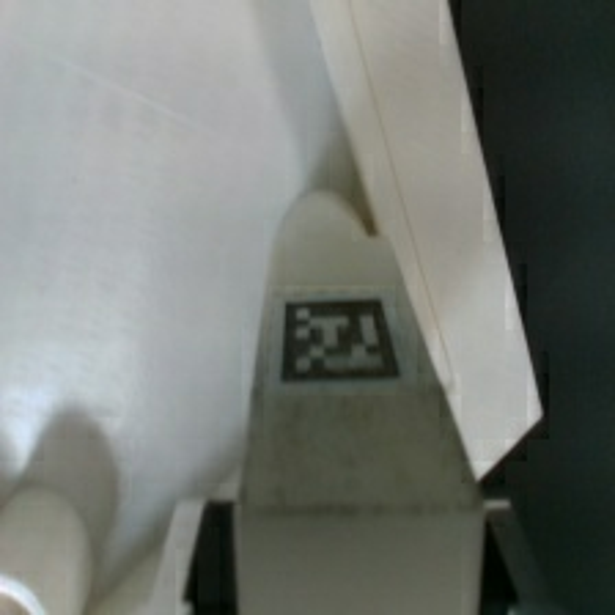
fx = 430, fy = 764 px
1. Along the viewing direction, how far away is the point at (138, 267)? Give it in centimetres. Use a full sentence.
In this image, the depth of the point at (138, 267) is roughly 13.6 centimetres.
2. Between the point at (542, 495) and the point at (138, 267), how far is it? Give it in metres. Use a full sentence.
Measured in 3D, the distance from the point at (138, 267) to the point at (542, 495) is 0.151 metres.
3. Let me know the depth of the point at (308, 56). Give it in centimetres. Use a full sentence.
The point at (308, 56) sits 12.7 centimetres from the camera.
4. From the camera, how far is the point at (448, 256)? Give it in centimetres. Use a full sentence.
Relative to the camera, the point at (448, 256) sits at a depth of 11.4 centimetres.
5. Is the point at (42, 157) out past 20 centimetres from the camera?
No.
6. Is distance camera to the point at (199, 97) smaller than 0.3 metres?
Yes.
